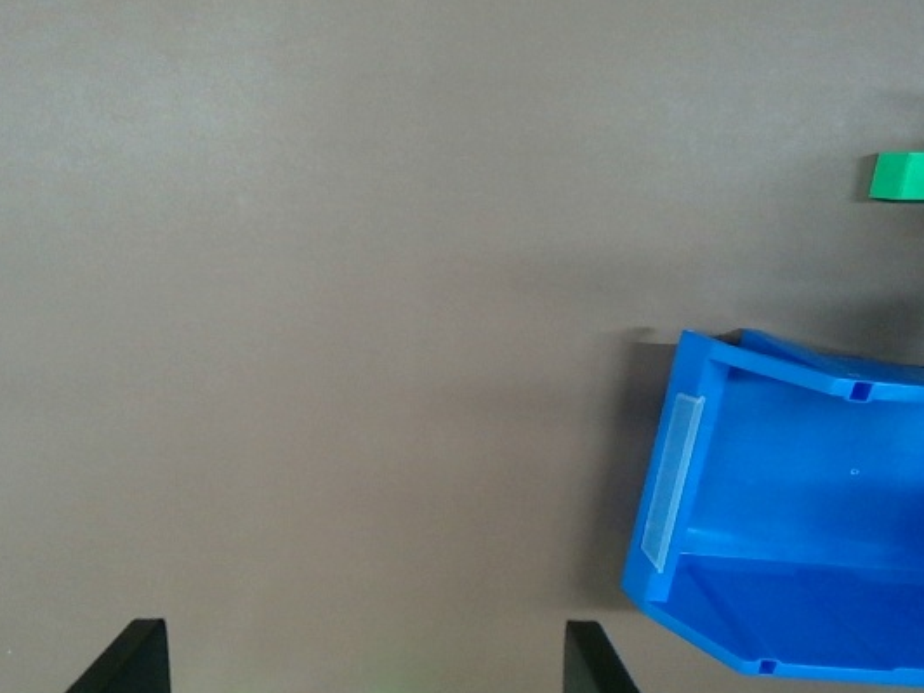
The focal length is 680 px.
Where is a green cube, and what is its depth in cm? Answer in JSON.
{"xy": [909, 176], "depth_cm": 49.8}
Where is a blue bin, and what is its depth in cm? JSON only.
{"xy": [796, 549], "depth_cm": 64.1}
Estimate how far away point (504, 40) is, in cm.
49.8
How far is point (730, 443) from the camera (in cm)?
60.4
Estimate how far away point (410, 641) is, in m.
0.668
